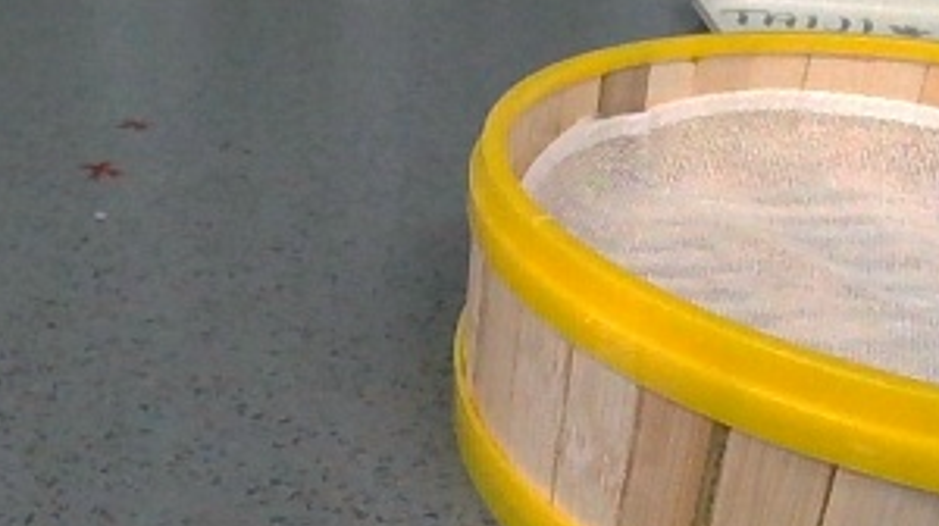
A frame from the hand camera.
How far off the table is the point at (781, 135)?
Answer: Its height is 4.1 centimeters.
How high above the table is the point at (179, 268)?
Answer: Its height is 0.0 centimeters.
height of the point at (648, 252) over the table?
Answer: Its height is 2.9 centimeters.
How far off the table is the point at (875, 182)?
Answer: Its height is 3.1 centimeters.
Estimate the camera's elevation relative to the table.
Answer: The camera is at 15.3 centimeters.
